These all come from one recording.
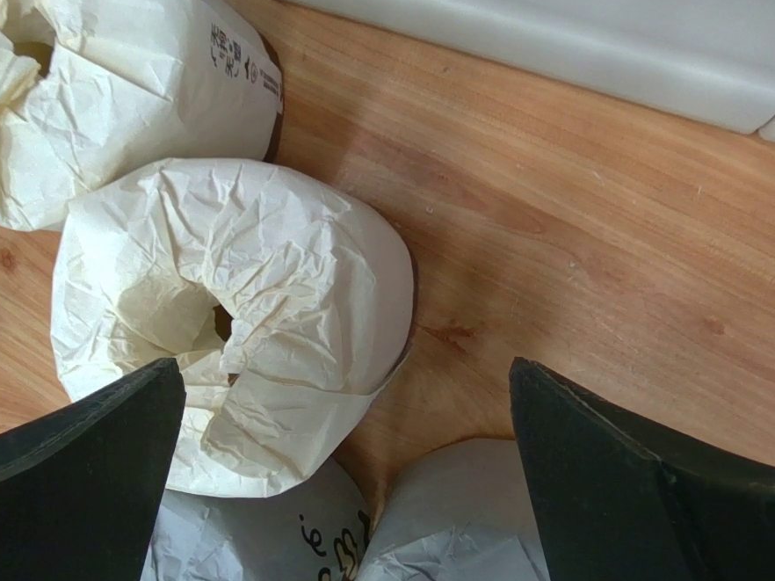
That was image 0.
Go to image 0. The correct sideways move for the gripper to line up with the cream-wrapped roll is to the left.
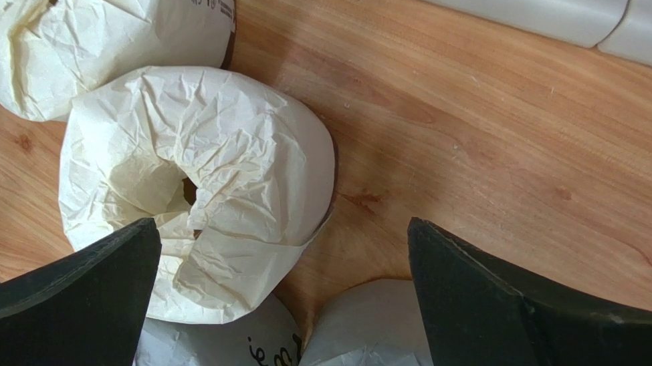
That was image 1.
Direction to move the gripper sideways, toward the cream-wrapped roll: left.
